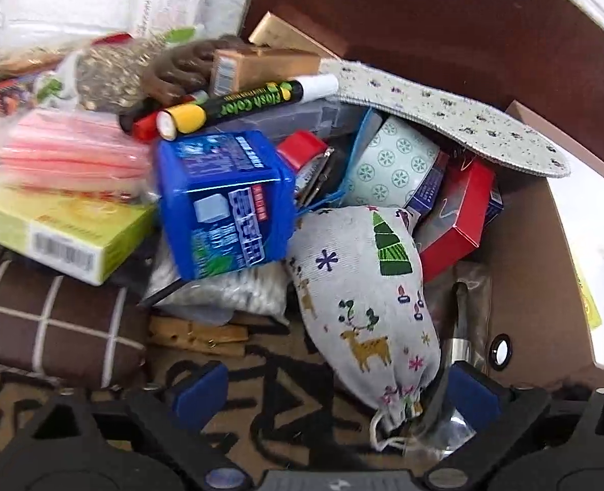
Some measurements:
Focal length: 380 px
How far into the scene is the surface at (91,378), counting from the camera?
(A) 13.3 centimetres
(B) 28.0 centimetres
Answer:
A
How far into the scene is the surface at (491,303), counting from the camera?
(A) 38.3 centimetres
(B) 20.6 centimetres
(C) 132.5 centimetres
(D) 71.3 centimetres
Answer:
B
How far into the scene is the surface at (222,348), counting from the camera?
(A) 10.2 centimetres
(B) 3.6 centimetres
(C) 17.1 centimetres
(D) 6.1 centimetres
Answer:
C
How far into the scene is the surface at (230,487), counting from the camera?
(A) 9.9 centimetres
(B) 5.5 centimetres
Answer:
B
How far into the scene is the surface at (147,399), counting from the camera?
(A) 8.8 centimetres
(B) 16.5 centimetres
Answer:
A
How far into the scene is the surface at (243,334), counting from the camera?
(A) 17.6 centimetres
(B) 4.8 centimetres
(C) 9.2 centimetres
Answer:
A
